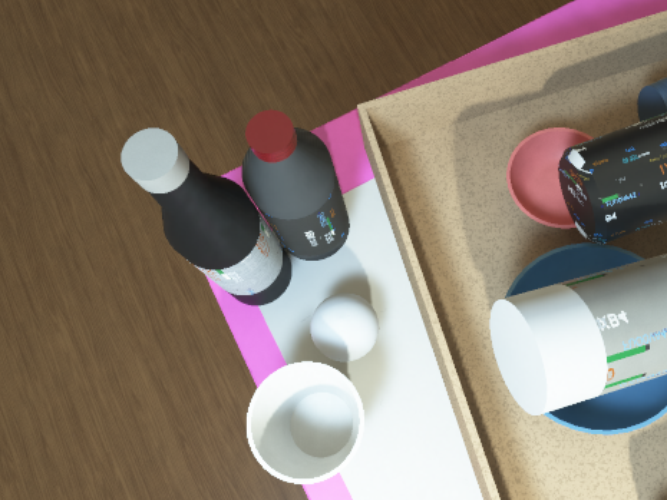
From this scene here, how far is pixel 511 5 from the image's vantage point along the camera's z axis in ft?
5.22

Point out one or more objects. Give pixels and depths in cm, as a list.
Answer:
- ball (344, 327): 46.7 cm
- cup (304, 423): 49.9 cm
- bottle (210, 219): 38.2 cm

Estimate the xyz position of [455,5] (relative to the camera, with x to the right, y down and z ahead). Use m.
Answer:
(0.321, -0.642, 1.613)

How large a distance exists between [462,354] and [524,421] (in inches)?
2.81

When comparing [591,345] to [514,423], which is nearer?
[591,345]

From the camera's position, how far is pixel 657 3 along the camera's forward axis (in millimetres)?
579

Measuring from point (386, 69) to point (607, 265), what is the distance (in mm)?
1200

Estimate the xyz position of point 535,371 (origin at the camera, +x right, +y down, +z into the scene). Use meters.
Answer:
(0.121, 0.073, 0.361)

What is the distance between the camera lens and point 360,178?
1.847 ft

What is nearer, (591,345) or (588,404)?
(591,345)

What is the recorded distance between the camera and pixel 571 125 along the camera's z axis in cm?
54.9

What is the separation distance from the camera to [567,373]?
0.35 meters

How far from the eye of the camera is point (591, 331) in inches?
13.94

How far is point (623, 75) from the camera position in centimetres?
55.7

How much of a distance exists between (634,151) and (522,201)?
0.365 ft

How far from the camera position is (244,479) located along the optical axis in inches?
52.08

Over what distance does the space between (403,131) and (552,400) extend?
283mm
